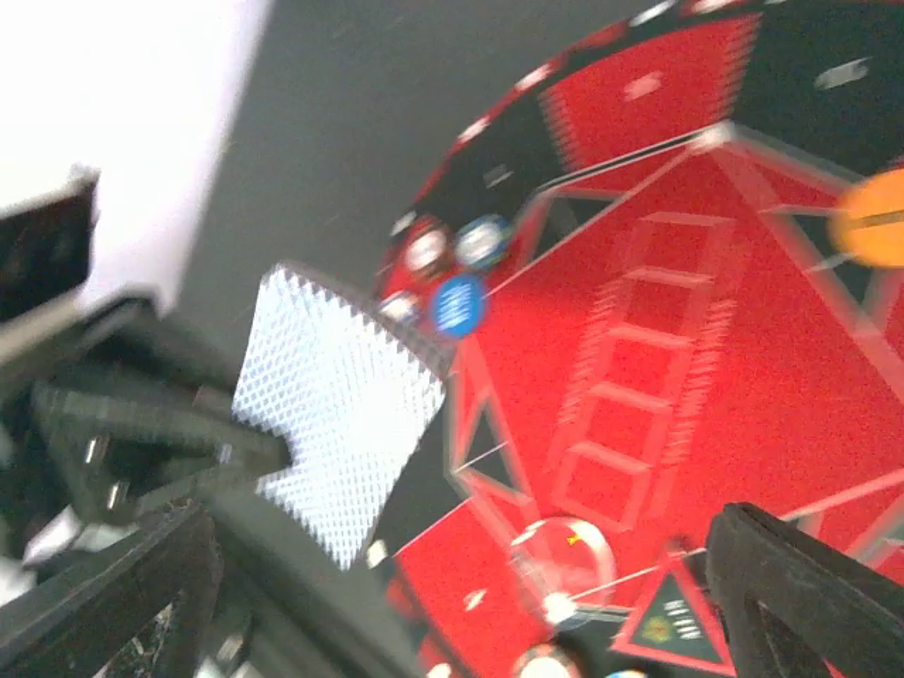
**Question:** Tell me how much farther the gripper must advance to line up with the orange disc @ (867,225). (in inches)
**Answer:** The orange disc @ (867,225) lies ahead of the gripper tips, along the gripper axis, by 7.8 inches.

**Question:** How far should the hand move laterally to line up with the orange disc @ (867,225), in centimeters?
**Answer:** Lining my fingers up with the orange disc @ (867,225) takes a sideways move of 20.0 centimeters right.

